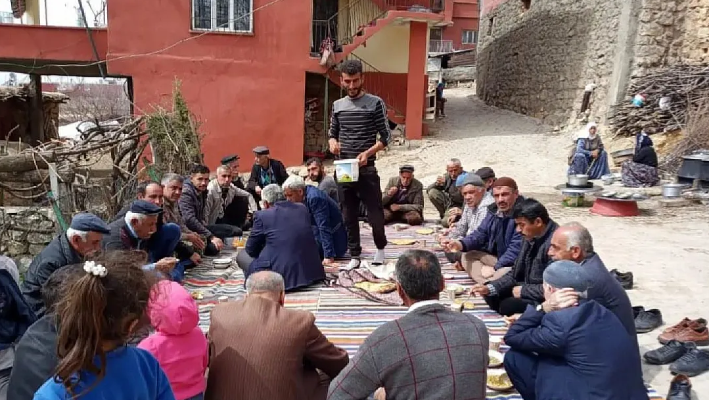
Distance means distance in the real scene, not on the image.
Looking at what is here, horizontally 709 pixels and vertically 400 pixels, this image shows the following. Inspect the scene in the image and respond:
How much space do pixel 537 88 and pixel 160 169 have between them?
15669 millimetres

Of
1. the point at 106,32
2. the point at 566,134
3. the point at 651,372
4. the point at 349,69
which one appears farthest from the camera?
the point at 566,134

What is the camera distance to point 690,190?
1040 cm

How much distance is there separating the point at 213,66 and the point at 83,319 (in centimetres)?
1392

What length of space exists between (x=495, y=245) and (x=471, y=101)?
22.0 m

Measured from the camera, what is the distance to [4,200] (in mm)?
8259

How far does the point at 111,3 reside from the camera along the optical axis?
14.0 metres

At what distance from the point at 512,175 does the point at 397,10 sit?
594 cm

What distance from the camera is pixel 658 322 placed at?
4.62 m

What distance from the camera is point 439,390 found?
7.25 feet

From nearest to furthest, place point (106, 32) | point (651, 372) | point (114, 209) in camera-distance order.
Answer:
point (651, 372), point (114, 209), point (106, 32)

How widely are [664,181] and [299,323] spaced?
10.9 meters

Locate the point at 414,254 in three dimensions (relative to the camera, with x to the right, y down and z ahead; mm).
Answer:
(263, 236, 2481)

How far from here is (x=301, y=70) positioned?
15.1 metres

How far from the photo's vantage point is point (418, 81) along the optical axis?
17.1 m

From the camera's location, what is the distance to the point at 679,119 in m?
13.1

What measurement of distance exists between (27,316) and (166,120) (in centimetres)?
560

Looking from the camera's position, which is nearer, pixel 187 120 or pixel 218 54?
pixel 187 120

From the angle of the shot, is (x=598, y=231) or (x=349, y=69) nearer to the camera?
(x=349, y=69)

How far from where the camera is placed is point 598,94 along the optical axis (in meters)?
16.0

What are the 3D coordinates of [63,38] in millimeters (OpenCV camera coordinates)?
(-7284, -4036, 14258)

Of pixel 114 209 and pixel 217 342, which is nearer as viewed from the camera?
pixel 217 342

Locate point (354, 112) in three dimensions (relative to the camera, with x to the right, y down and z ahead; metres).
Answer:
(0.00, -0.86, 5.58)
